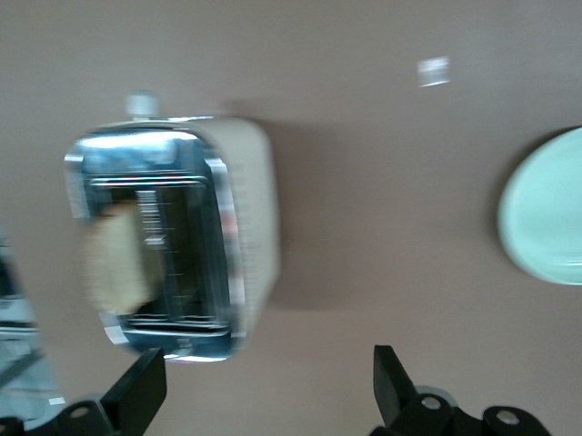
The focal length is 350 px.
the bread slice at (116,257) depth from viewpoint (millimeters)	318
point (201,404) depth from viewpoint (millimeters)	633
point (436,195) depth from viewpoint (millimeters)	456
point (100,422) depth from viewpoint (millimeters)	98
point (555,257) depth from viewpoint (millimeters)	450
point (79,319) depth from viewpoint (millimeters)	612
